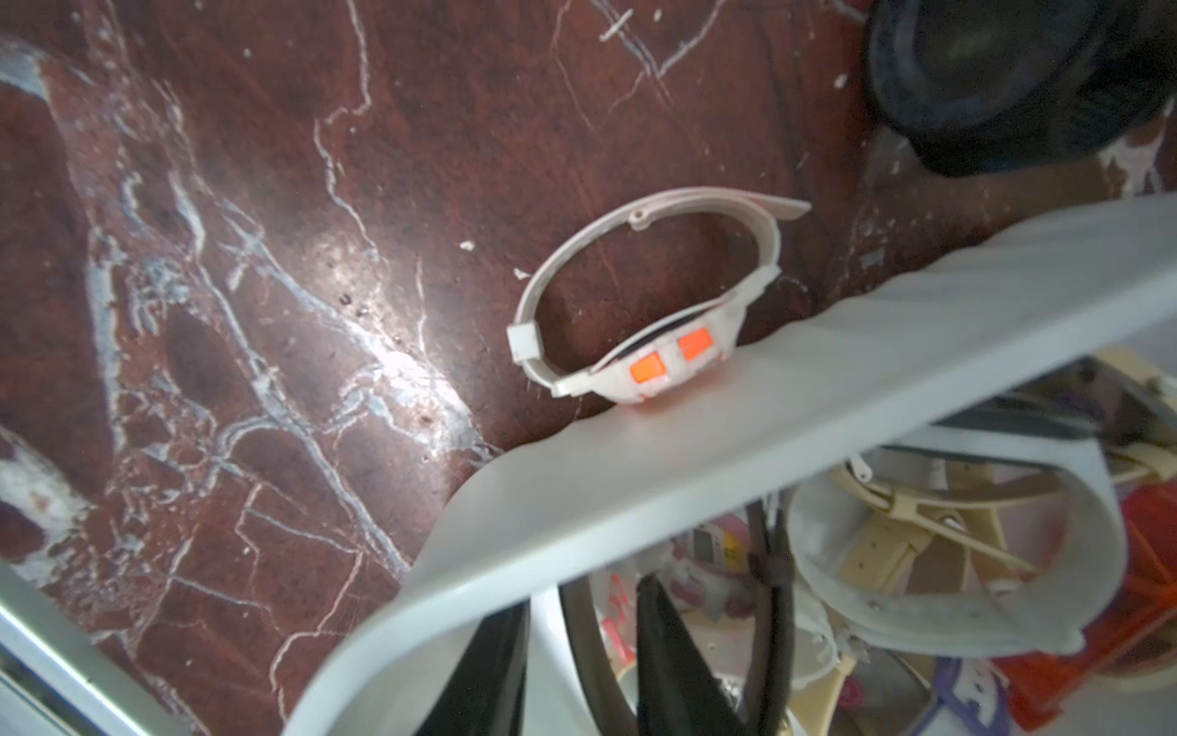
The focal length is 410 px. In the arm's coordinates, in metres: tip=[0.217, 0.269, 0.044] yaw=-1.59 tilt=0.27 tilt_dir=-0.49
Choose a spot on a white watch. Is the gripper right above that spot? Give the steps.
White watch: pixel (642, 370)
Where the gripper would land: (580, 598)
Gap right in the picture ≈ 0.013 m
Gap up in the picture ≈ 0.049 m
Picture right, in the arm's axes = (cos(yaw), sin(yaw)) = (cos(-1.59), sin(-1.59)) = (-0.019, -1.000)
Picture up, in the arm's axes = (-sin(yaw), cos(yaw)) = (1.000, -0.019)
Move = gap right × picture right + gap up × picture up = 0.013 × (-0.019, -1.000) + 0.049 × (1.000, -0.019) = (0.049, -0.014) m
Target = tip + move = (0.217, 0.269) + (0.049, -0.014) = (0.266, 0.255) m
Distance to move = √(0.049² + (-0.014)²) = 0.051 m
Lined up (within 0.02 m)? 0.051 ≥ 0.02, so no
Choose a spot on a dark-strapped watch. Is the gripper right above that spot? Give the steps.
Dark-strapped watch: pixel (767, 636)
Where the gripper would land: (580, 598)
Gap right in the picture ≈ 0.035 m
Gap up in the picture ≈ 0.004 m
Picture right, in the arm's axes = (cos(yaw), sin(yaw)) = (cos(-1.59), sin(-1.59)) = (-0.019, -1.000)
Picture up, in the arm's axes = (-sin(yaw), cos(yaw)) = (1.000, -0.019)
Move = gap right × picture right + gap up × picture up = 0.035 × (-0.019, -1.000) + 0.004 × (1.000, -0.019) = (0.003, -0.035) m
Target = tip + move = (0.217, 0.269) + (0.003, -0.035) = (0.220, 0.234) m
Distance to move = √(0.003² + (-0.035)²) = 0.035 m
Lined up (within 0.02 m)? 0.035 ≥ 0.02, so no
